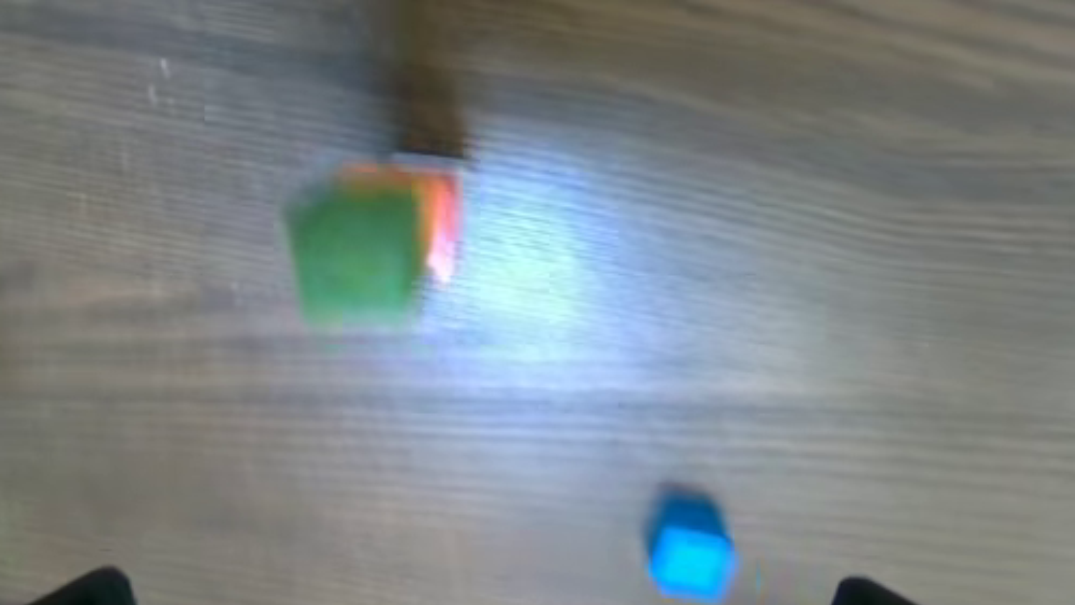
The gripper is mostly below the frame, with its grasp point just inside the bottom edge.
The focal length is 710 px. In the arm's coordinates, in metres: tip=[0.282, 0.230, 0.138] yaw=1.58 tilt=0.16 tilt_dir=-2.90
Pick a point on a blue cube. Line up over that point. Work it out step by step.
Blue cube: pixel (692, 563)
Spot straight below the gripper: (531, 281)
Gap right in the picture ~ 0.060 m
Gap up in the picture ~ -0.105 m
Picture right, in the arm's axes = (cos(yaw), sin(yaw)) = (cos(1.58), sin(1.58)) = (-0.009, 1.000)
Picture up, in the arm's axes = (-sin(yaw), cos(yaw)) = (-1.000, -0.009)
Move = gap right * picture right + gap up * picture up = 0.060 * (-0.009, 1.000) + (-0.105) * (-1.000, -0.009) = (0.104, 0.061) m
Goal = tip + move = (0.282, 0.230) + (0.104, 0.061) = (0.386, 0.291) m
Length of the move = sqrt(0.104**2 + 0.061**2) = 0.121 m
Lined up already (within 0.02 m)? 0.121 >= 0.02, so no
